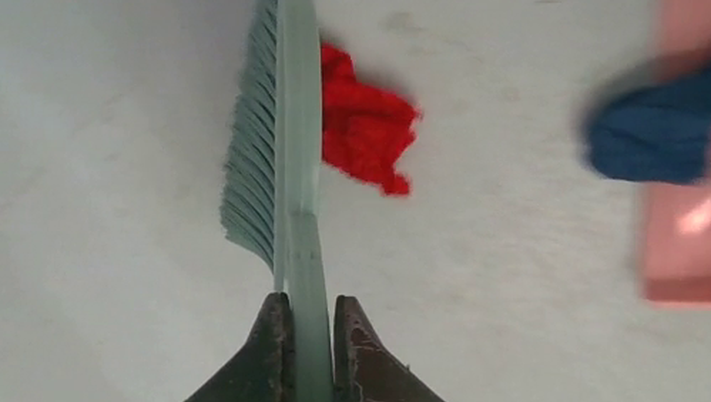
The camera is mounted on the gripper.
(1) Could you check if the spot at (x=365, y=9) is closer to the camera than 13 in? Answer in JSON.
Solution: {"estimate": true}
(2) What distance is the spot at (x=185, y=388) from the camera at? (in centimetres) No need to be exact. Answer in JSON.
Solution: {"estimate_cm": 33}
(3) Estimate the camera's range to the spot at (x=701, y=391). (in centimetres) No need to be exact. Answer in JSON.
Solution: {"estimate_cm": 29}
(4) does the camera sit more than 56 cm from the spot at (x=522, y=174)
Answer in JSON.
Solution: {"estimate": false}
